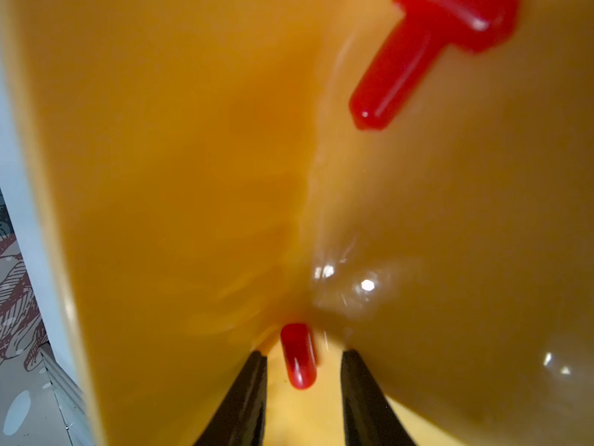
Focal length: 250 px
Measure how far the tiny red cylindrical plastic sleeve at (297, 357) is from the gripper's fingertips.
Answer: 0.2in
